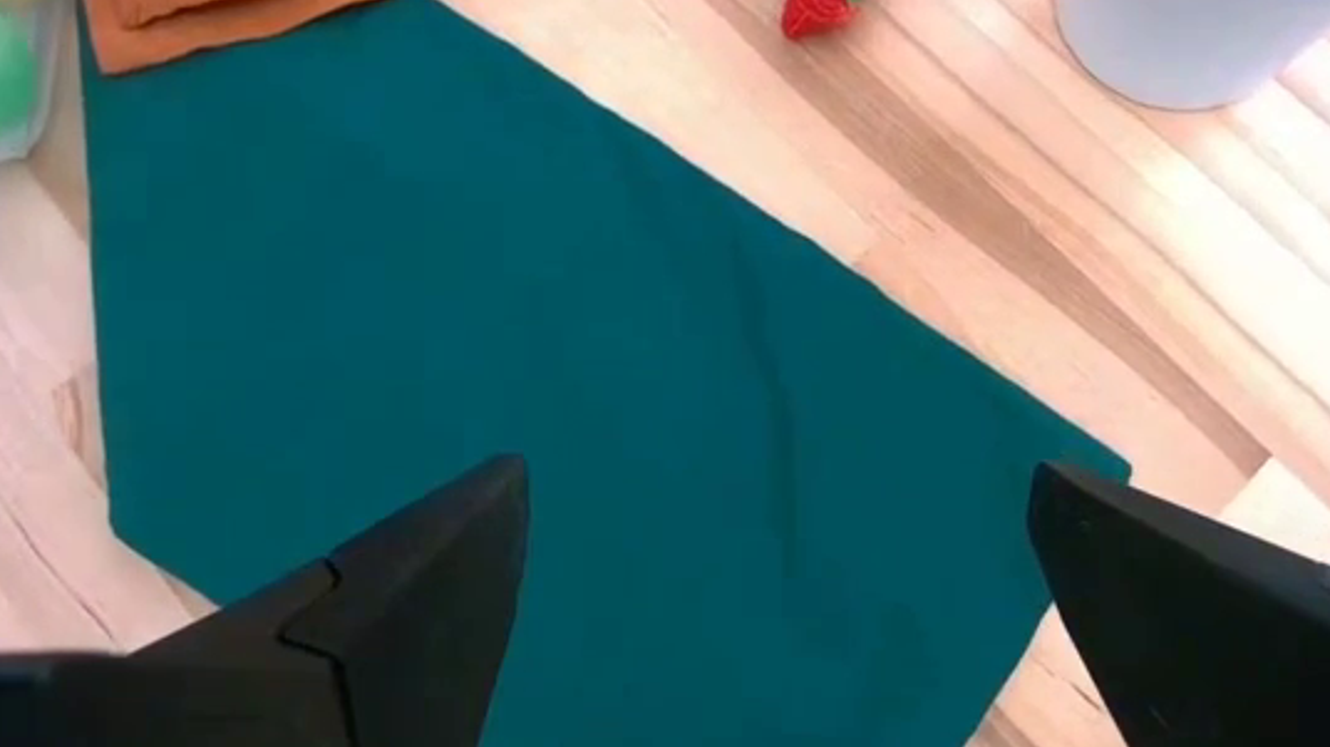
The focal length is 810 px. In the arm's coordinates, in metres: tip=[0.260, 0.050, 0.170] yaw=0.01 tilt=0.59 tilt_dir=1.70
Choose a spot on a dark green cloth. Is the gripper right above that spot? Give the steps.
Dark green cloth: at (651, 375)
Going straight down, the gripper lands at: (768, 525)
Offset right in the picture: about -0.040 m
Offset up in the picture: about 0.053 m
Picture right, in the arm's axes = (cos(yaw), sin(yaw)) = (cos(0.01), sin(0.01)) = (1.000, 0.010)
Picture up, in the arm's axes = (-sin(yaw), cos(yaw)) = (-0.010, 1.000)
Move = offset right * picture right + offset up * picture up = -0.040 * (1.000, 0.010) + 0.053 * (-0.010, 1.000) = (-0.041, 0.053) m
Target = tip + move = (0.260, 0.050) + (-0.041, 0.053) = (0.219, 0.103) m
Distance to move = sqrt((-0.041)^2 + 0.053^2) = 0.067 m
Lined up (within 0.02 m)? 0.067 >= 0.02, so no
